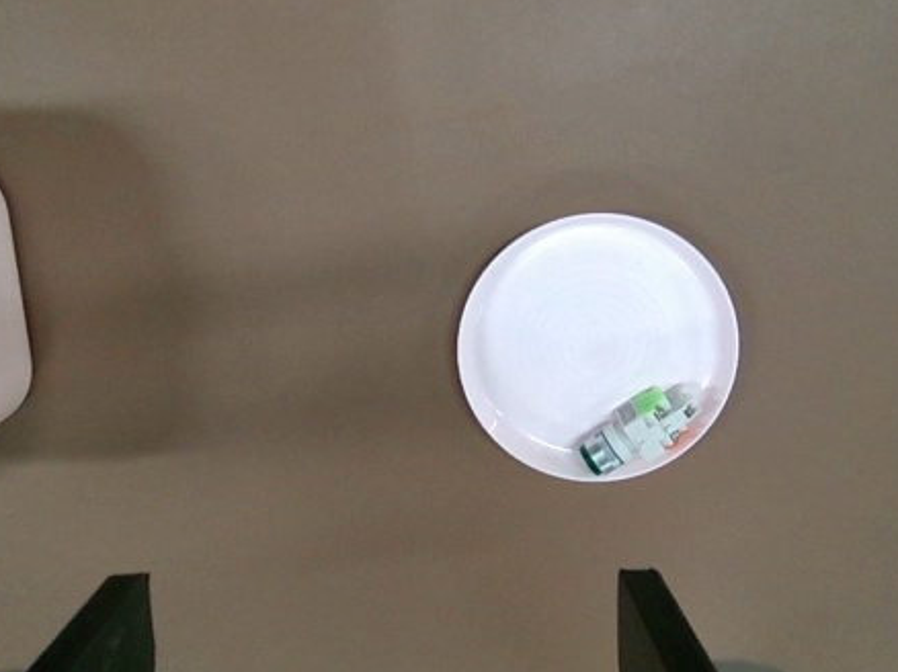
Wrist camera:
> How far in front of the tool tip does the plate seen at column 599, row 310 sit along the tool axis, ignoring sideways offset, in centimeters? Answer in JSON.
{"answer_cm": 37.6}
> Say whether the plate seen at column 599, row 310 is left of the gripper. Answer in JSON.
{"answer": false}
